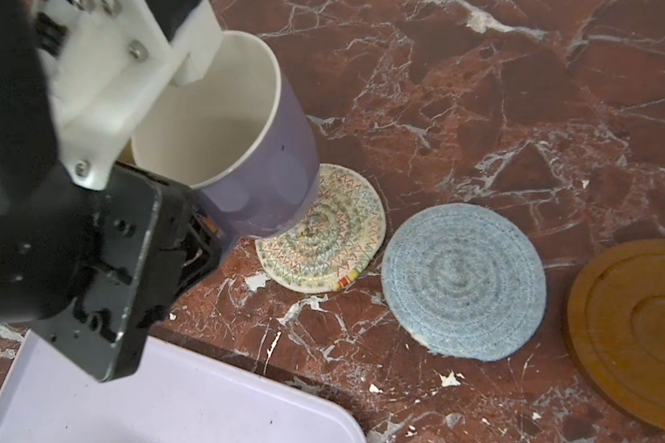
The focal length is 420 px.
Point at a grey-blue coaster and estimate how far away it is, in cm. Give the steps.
Location: (462, 270)
Endpoints: (453, 355), (475, 205)
Size in the image = √((475 - 453)² + (355 - 205)²) = 152 px
Actual size ≈ 10.4 cm
Distance = focal length · actual size / size in the image = 420 · 10.4 / 152 = 28.7 cm
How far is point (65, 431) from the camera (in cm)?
34.3
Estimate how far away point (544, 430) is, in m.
0.259
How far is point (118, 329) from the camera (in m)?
0.138
